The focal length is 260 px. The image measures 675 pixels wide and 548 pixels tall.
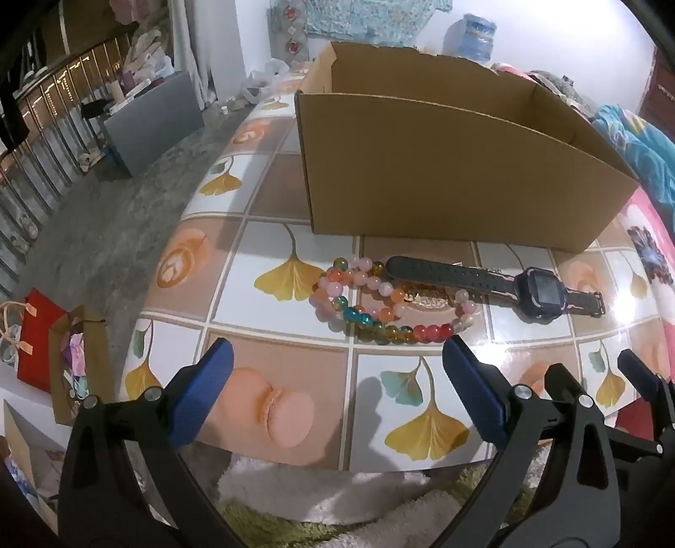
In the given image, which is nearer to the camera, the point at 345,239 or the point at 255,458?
the point at 255,458

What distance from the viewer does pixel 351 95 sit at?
103 mm

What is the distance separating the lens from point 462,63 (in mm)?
219

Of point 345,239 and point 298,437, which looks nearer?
point 298,437

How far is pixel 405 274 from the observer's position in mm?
168

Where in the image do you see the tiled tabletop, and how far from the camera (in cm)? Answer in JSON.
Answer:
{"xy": [270, 253], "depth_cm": 19.0}

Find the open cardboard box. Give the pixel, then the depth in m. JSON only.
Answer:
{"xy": [456, 169], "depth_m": 0.134}

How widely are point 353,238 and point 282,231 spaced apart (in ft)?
0.185

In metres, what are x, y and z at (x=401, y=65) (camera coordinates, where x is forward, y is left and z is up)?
(0.237, -0.075, 0.245)

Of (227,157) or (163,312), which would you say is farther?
(227,157)

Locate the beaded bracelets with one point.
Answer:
(380, 304)

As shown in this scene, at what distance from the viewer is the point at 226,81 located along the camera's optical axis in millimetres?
1322

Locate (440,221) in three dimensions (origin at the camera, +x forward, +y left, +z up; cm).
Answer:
(17.7, -7.4, 3.4)

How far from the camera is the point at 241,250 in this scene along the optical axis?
0.191 m

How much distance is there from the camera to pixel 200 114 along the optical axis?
1.187 metres

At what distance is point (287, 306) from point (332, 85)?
275 mm

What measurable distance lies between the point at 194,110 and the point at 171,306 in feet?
5.068

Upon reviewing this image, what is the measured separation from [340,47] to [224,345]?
32.0cm

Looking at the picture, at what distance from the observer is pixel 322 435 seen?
0.410ft

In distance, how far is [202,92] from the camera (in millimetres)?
1284
